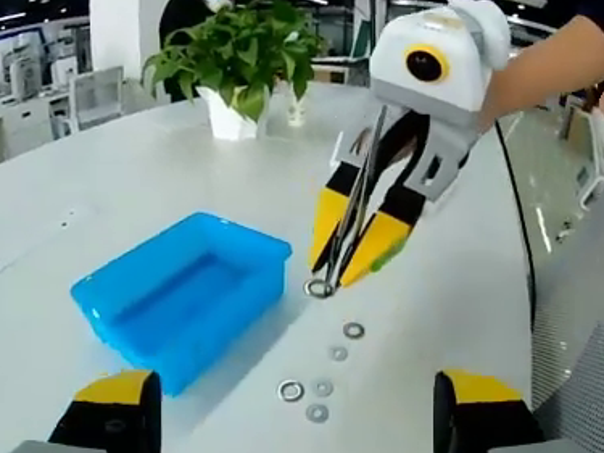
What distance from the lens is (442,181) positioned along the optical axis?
19.2 centimetres

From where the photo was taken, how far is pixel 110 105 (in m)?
2.229

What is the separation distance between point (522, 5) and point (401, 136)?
20.853 feet

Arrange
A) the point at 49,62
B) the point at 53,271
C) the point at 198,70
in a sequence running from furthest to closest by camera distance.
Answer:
the point at 49,62 → the point at 198,70 → the point at 53,271

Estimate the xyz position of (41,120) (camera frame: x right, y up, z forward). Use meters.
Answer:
(-1.924, 0.784, 1.877)

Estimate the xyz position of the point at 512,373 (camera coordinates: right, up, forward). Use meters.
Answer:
(0.182, -0.126, 0.232)

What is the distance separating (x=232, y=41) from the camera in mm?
589

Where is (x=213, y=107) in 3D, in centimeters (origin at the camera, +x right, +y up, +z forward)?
(-20.6, 27.9, 74.2)

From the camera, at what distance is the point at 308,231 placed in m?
0.427

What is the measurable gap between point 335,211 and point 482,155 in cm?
73.5

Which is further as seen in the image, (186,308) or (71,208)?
(71,208)

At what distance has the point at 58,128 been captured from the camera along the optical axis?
209.9 cm

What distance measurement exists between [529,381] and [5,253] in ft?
2.064

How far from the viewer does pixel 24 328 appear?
24.5 cm

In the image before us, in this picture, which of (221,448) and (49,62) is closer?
(221,448)

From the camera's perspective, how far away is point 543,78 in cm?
23.4

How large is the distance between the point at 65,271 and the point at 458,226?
0.516 metres

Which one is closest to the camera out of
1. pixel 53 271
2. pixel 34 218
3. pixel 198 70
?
pixel 53 271

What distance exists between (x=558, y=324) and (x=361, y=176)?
0.266m

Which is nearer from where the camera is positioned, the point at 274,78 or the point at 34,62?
the point at 274,78

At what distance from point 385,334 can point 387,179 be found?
36.1 cm

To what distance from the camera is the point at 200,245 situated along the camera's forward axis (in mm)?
360

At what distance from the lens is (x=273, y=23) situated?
63.1 cm
